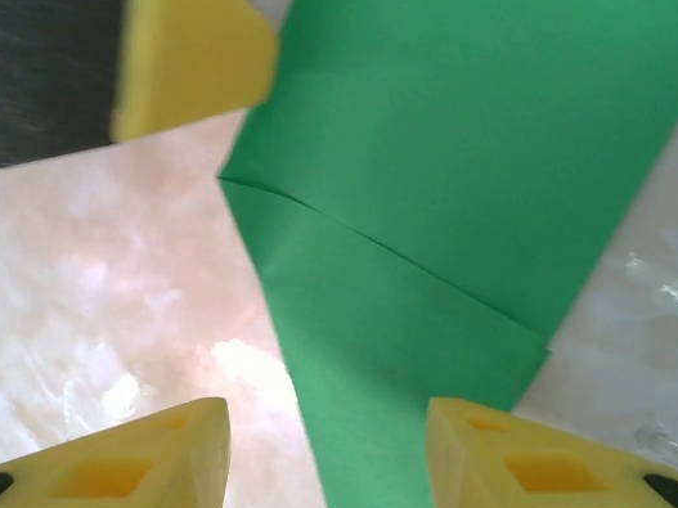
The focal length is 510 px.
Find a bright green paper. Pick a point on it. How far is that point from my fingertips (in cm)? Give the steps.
Where the fingertips would meet: pixel (329, 421), depth ≈ 9.3 cm
Bright green paper: pixel (489, 77), depth ≈ 11.7 cm
Ahead = object depth - fingertip depth = 11.7 - 9.3 = 2.4 cm
Right of the fingertips ≈ 3.7 cm
Down from the fingertips ≈ -7.1 cm
Distance = √(ahead² + right² + down²) = √(2.4² + 3.7² + (-7.1)²) = 8.4 cm
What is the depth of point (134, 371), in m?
0.16
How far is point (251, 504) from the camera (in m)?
0.15
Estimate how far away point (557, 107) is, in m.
0.11
